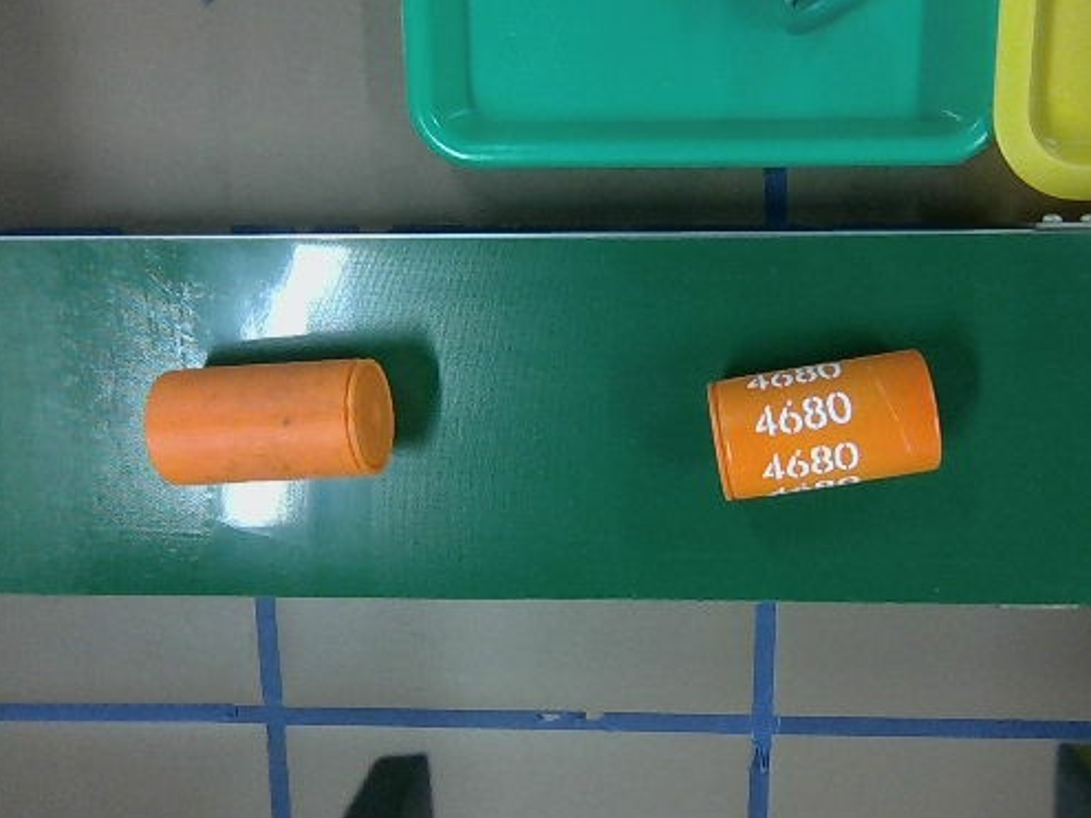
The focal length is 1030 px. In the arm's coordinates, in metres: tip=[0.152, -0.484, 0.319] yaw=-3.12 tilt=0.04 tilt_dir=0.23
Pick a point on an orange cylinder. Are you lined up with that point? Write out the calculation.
Orange cylinder: pixel (849, 420)
Where the gripper would land: (720, 485)
Offset right in the picture: about 0.048 m
Offset up in the picture: about 0.024 m
Picture right, in the arm's axes = (cos(yaw), sin(yaw)) = (cos(-3.12), sin(-3.12)) = (-1.000, -0.022)
Picture up, in the arm's axes = (-sin(yaw), cos(yaw)) = (0.022, -1.000)
Move = offset right * picture right + offset up * picture up = 0.048 * (-1.000, -0.022) + 0.024 * (0.022, -1.000) = (-0.047, -0.025) m
Target = tip + move = (0.152, -0.484) + (-0.047, -0.025) = (0.105, -0.509) m
Length of the move = sqrt((-0.047)^2 + (-0.025)^2) = 0.053 m
Lined up (within 0.02 m)? 0.053 >= 0.02, so no
